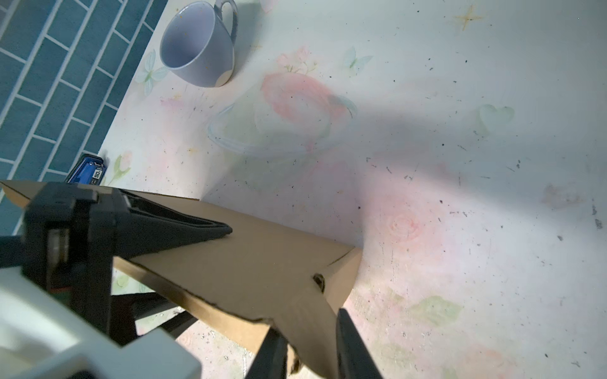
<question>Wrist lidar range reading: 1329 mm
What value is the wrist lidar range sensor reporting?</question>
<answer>1329 mm</answer>
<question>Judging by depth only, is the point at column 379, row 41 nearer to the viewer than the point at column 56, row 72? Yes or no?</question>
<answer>Yes</answer>
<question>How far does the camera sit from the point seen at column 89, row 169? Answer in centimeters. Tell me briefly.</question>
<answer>Somewhere near 47.3 cm.</answer>
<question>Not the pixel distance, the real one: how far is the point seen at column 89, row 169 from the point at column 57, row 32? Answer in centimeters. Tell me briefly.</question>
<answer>Close to 26.8 cm.</answer>
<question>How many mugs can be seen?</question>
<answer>Just one</answer>
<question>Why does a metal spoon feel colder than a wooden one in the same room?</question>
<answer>Metal conducts heat away from your hand faster than wood does.</answer>
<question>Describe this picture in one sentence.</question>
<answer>Black gripper fingers are at a brown cardboard object on a pale, faintly patterned surface strewn with dark specks, with a mug near a blue tiled wall.</answer>
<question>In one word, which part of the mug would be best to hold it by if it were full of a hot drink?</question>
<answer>Handle</answer>
